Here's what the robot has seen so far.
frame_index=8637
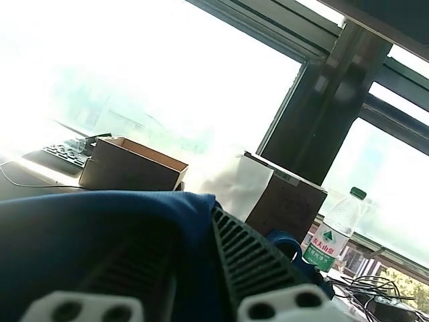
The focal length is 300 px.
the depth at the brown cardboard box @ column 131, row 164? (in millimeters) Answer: 680
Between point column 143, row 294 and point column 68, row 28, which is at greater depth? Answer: point column 68, row 28
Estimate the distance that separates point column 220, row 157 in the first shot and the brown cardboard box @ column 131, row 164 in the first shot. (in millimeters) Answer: 299
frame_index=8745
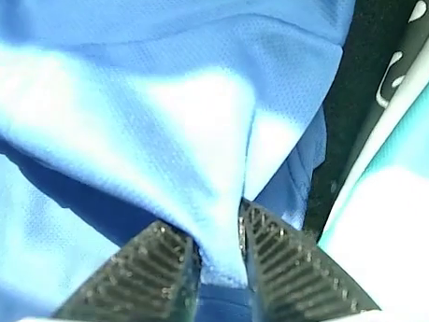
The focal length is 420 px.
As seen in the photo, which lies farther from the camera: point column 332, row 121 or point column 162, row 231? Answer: point column 332, row 121
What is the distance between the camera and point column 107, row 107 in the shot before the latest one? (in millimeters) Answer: 889
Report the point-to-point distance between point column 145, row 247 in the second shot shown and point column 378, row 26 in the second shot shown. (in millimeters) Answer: 167
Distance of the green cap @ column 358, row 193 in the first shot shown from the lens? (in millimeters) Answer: 750
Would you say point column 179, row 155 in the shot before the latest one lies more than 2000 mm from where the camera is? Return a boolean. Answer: false
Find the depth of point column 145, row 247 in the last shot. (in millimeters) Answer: 108
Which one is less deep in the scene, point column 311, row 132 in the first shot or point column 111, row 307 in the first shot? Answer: point column 111, row 307 in the first shot
